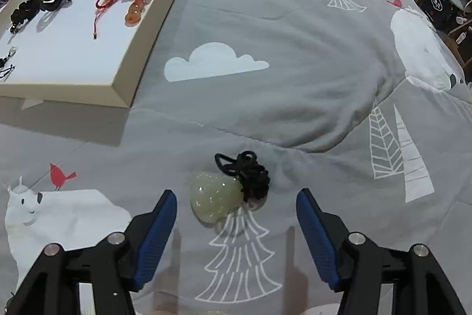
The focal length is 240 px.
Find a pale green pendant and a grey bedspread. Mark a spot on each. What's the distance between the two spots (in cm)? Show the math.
Pale green pendant: at (213, 196), depth: about 14.3 cm
Grey bedspread: at (272, 39), depth: about 19.1 cm
Offset in the image plane: about 12.7 cm
Depth offset = 19.1 - 14.3 = 4.8 cm
Total distance = sqrt(offset in the image plane^2 + depth offset^2) = sqrt(12.7^2 + 4.8^2) = 13.6 cm
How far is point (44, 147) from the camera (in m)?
0.15
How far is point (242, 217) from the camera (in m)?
0.14
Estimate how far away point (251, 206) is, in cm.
14.2
